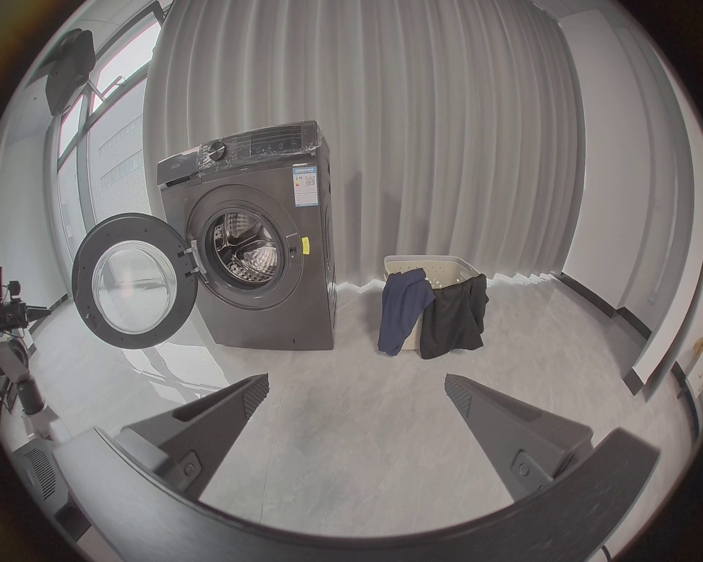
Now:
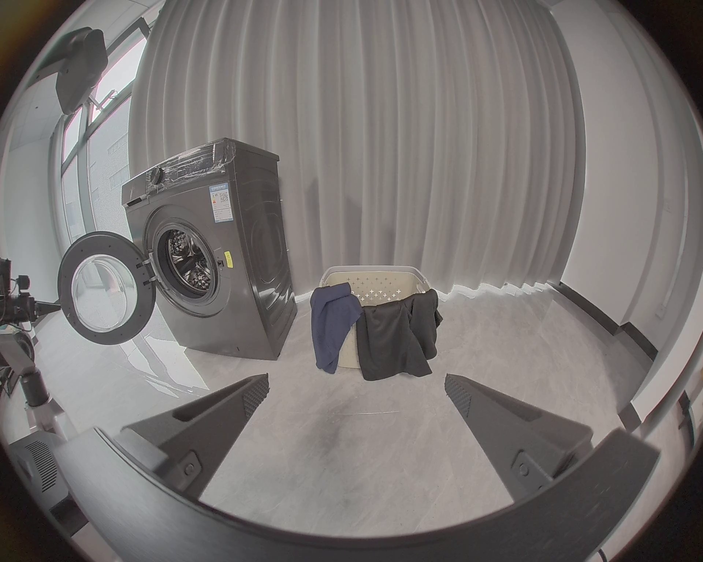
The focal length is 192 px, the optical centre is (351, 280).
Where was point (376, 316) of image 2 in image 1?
[444, 297]
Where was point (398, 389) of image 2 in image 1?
[452, 364]
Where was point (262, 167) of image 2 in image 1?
[326, 157]
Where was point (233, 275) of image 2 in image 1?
[307, 262]
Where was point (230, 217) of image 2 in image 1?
[314, 202]
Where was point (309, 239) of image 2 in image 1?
[346, 231]
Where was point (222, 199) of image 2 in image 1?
[308, 182]
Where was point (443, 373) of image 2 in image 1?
[483, 348]
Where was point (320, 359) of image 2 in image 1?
[391, 342]
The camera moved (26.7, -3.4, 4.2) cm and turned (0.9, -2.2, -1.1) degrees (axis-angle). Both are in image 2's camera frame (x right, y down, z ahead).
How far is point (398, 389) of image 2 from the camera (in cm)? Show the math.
Match in image 1: (452, 364)
Lens distortion: too large to triangulate
Estimated depth ≈ 63.7 cm
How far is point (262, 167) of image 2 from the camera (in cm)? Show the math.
Match in image 1: (326, 157)
Lens distortion: too large to triangulate
Estimated depth ≈ 60.0 cm
